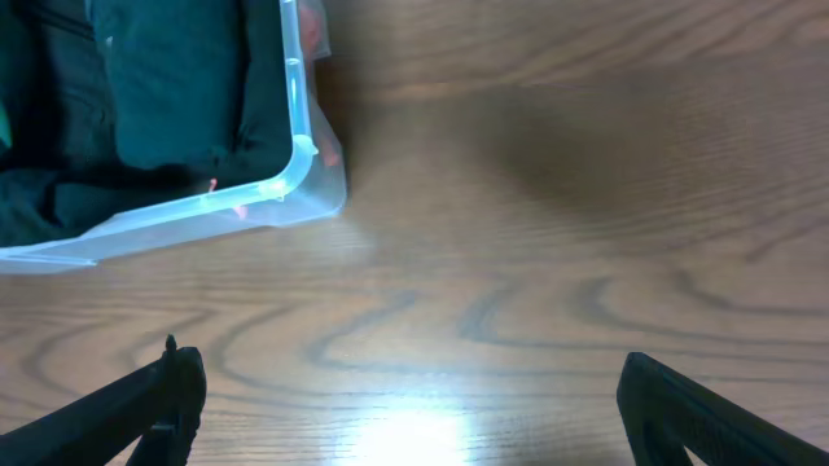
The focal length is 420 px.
<question>how far do my fingers have to go to hit the dark teal garment seen at (x=171, y=86), each way
(Unit: cm) Number only. Count left and up and forward as positive.</question>
<answer>[+16, +4, +21]</answer>
